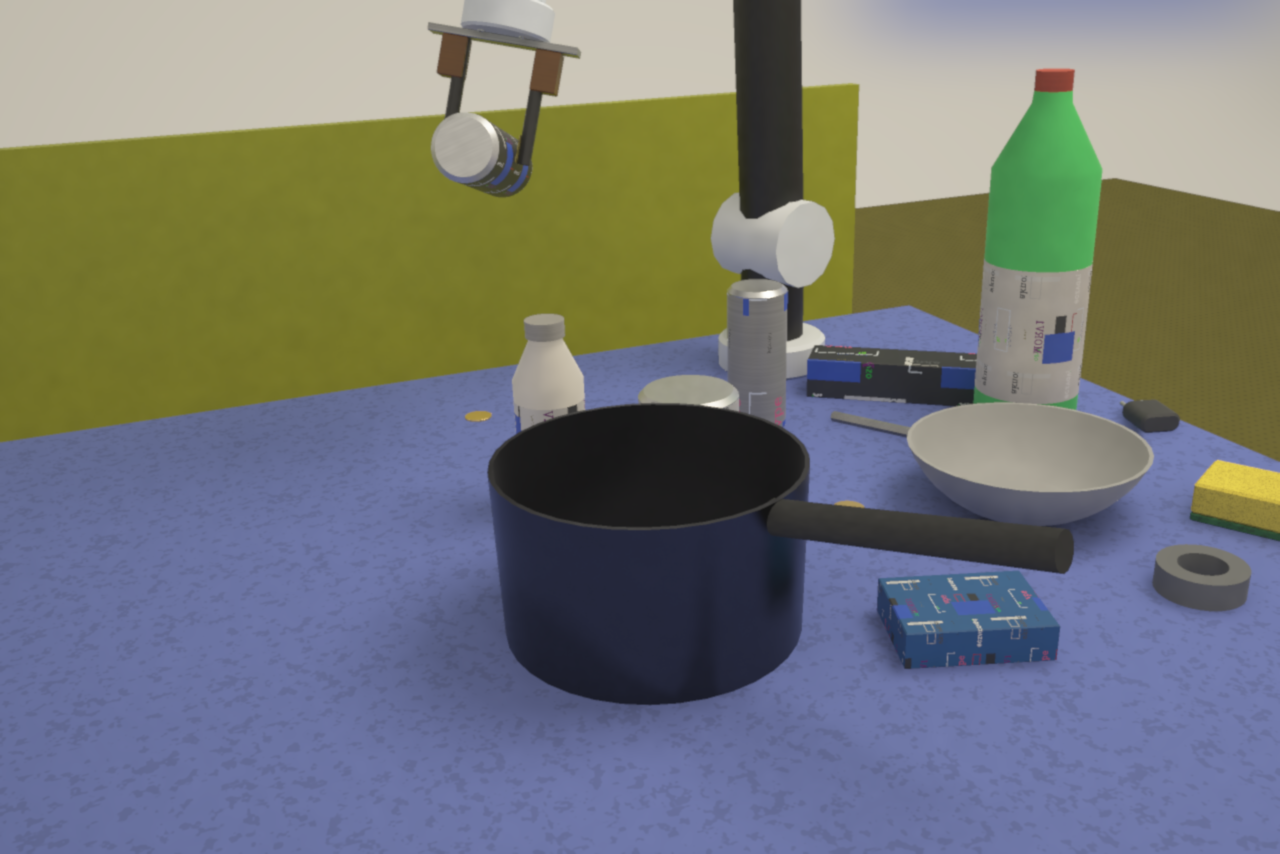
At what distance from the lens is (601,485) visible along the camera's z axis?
2.765 ft

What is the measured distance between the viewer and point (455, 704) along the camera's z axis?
0.698m

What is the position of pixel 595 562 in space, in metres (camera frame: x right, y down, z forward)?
(-0.025, 0.075, 0.660)

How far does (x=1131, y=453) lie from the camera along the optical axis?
912 millimetres

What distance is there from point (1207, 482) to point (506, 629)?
1.731 feet

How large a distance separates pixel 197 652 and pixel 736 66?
28.49 inches

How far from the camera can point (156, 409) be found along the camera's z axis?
4.300 ft

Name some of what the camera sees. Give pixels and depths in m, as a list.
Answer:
- bottle (1039, 253): 0.969 m

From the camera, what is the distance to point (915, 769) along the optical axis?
62.9 centimetres

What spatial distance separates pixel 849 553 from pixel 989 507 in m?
0.107

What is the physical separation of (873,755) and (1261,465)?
1.749 feet

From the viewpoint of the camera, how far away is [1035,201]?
95.6 centimetres

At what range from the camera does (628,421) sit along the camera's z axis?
32.77 inches

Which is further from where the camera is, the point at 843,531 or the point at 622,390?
the point at 622,390

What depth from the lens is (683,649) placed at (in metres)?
0.678

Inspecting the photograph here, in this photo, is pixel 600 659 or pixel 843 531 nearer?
pixel 843 531

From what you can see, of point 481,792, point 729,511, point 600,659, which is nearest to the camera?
point 481,792

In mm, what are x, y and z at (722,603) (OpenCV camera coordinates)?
(47, 100, 674)
